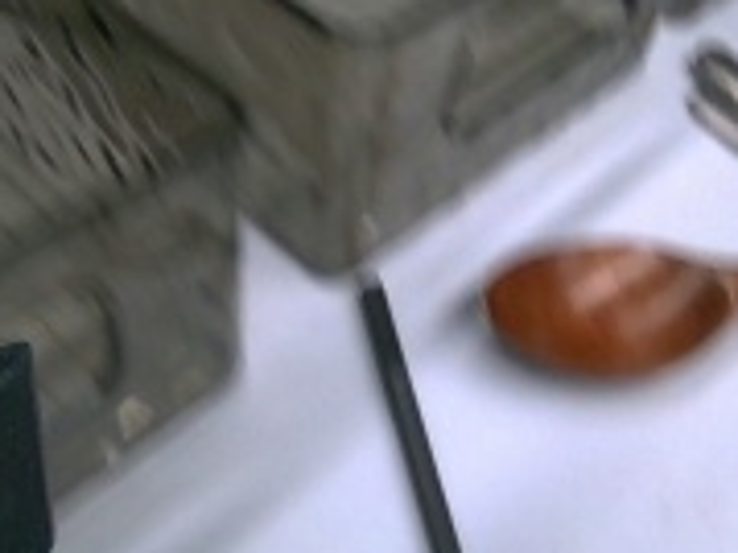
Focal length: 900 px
- Based on this photo, what's the distance between pixel (265, 117) and pixel (397, 154), in mm?
- 32 millimetres
- Based on this photo, what's the distance between pixel (39, 30) and pixel (533, 129), in mm?
- 139 millimetres
- Based on this photo, what's the distance between pixel (171, 513) and pixel (694, 233), in mm?
- 165 millimetres
- Depth of pixel (397, 154) from the viewer, in mm?
- 214 millimetres
- Camera-to-pixel (39, 30) range, in mm?
- 200 millimetres
- Quick one: pixel (265, 117) or pixel (533, 129), which is farther out from the camera?
- pixel (533, 129)
- How far away does pixel (183, 262) sit from the point where this was shot, in mm?
- 170 millimetres
- Is the camera closer to pixel (171, 513) than to pixel (694, 233)?
- yes
